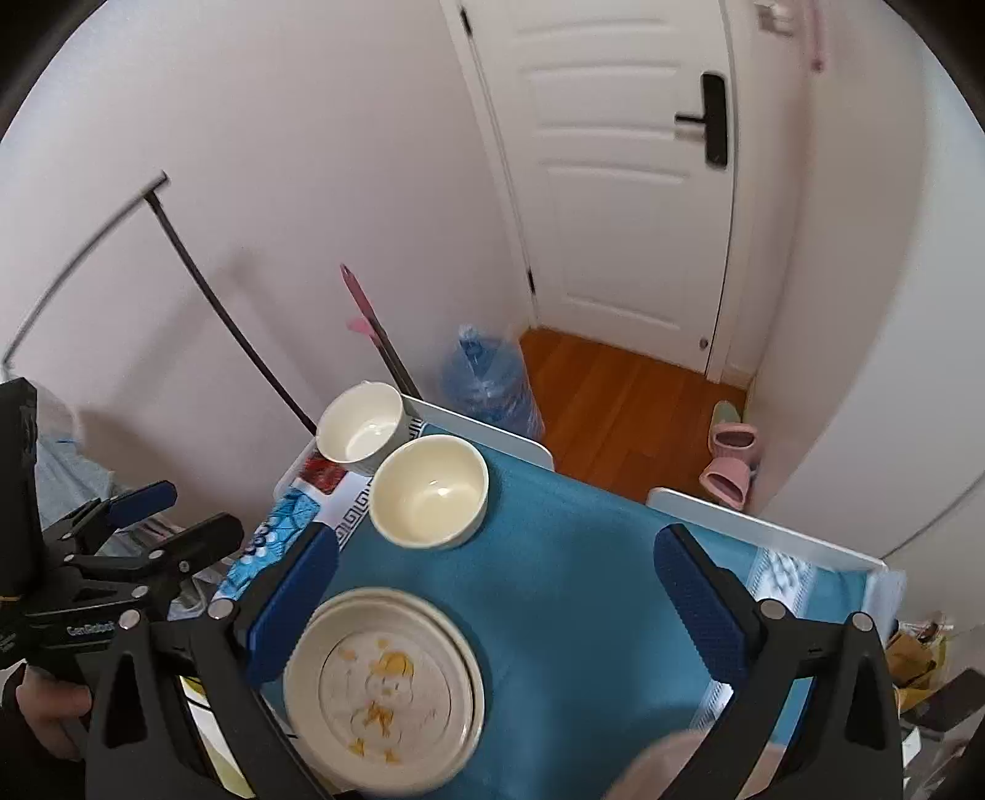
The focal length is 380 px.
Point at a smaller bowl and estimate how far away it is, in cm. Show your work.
Location: (429, 493)
Edge pixels: (370, 491), (487, 491)
Apparent size = 487 - 370 = 117 px
True size ≈ 11.5 cm
Distance = focal length × true size / apparent size = 380 × 11.5 / 117 = 37.4 cm
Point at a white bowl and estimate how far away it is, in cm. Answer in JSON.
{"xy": [364, 423], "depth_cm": 45.9}
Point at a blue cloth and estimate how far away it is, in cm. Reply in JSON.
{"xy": [590, 662], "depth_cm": 26.3}
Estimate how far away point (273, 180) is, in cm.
60.9
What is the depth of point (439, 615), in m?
0.28
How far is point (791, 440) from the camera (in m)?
0.45
